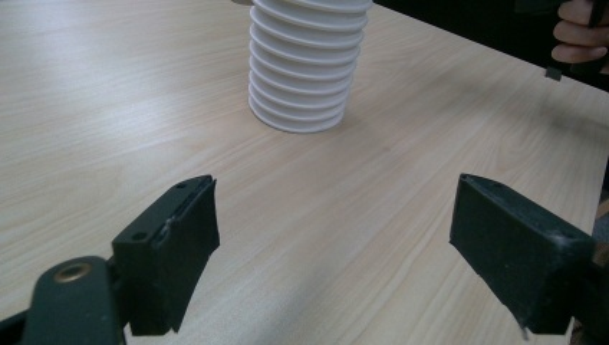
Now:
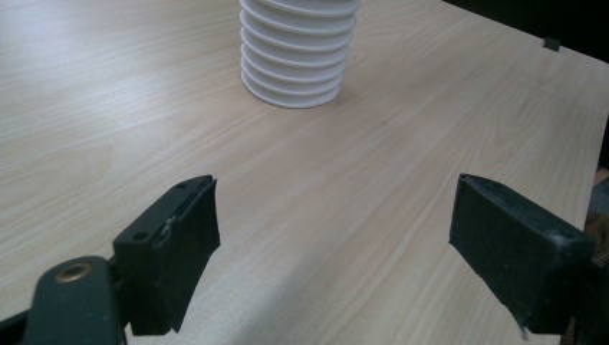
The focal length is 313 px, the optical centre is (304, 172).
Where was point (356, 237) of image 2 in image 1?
[356, 263]
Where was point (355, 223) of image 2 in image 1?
[355, 248]
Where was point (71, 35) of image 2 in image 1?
[90, 59]
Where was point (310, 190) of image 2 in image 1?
[312, 214]
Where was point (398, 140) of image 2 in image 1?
[400, 166]
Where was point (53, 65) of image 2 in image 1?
[72, 88]
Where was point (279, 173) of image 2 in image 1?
[282, 196]
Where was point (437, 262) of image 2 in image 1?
[436, 289]
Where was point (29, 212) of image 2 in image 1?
[40, 229]
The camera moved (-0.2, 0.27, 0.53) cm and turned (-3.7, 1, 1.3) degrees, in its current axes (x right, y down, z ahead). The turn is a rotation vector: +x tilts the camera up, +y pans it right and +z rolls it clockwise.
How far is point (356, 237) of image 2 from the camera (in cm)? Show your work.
Same point in image 1: (356, 263)
Lens distortion: small
With the camera's turn undone = (356, 263) rotated by (3.7, -1, -1.3) degrees = (351, 240)
Parallax in x = 351 - 356 = -5 px, too small to triangulate
Depth by eye ≈ 17.7 cm
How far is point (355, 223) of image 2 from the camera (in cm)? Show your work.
Same point in image 1: (355, 248)
Lens distortion: small
With the camera's turn undone = (355, 248) rotated by (3.7, -1, -1.3) degrees = (350, 226)
Parallax in x = 350 - 355 = -5 px, too small to triangulate
Depth by eye ≈ 18.4 cm
